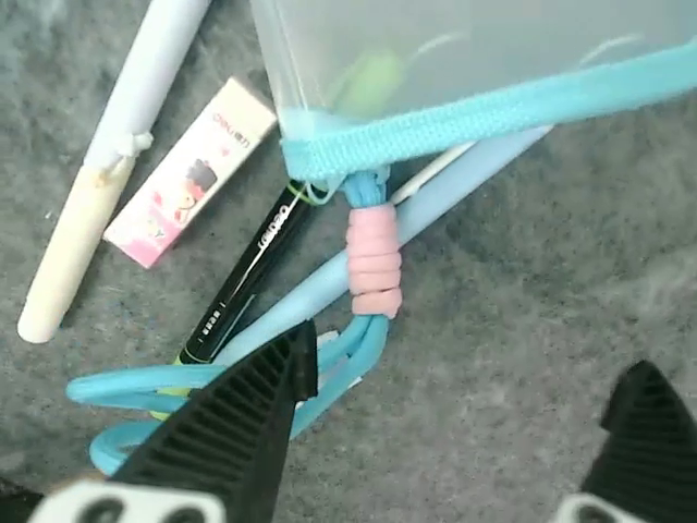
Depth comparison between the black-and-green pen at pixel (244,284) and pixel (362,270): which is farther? the black-and-green pen at pixel (244,284)
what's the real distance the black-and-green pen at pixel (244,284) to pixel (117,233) 3.9 cm
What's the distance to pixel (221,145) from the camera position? 13.1 cm
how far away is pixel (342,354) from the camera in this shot 13.4 cm
